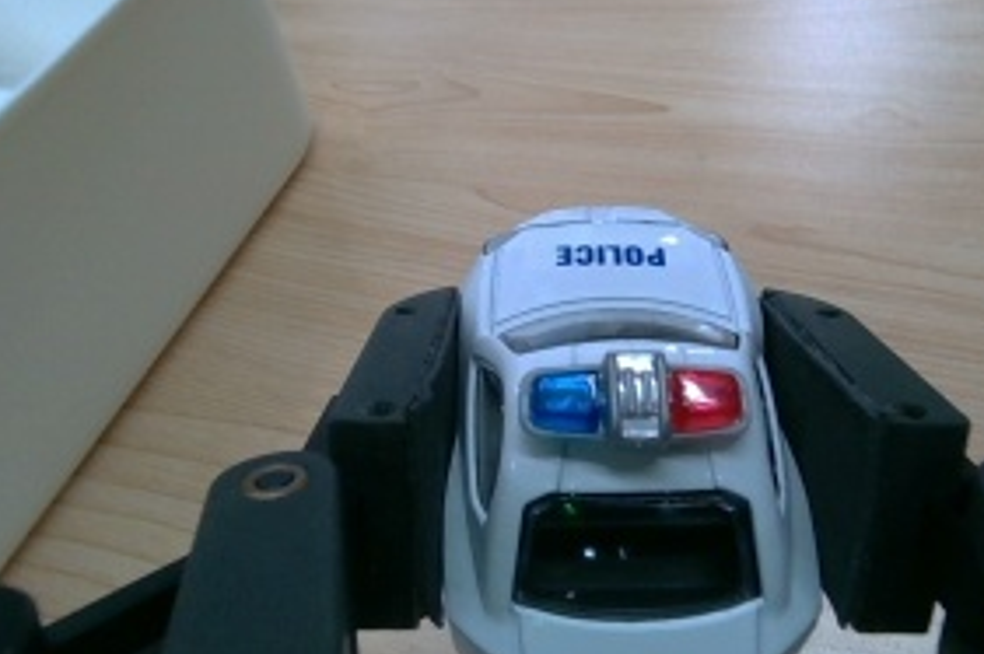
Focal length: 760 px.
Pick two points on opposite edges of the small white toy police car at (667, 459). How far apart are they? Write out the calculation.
Real size ≈ 3.6 cm
Opposite edges: (453, 459), (789, 459)
Size in the image = 789 - 453 = 336 px
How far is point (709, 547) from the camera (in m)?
0.074
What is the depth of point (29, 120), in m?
0.159
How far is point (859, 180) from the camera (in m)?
0.242
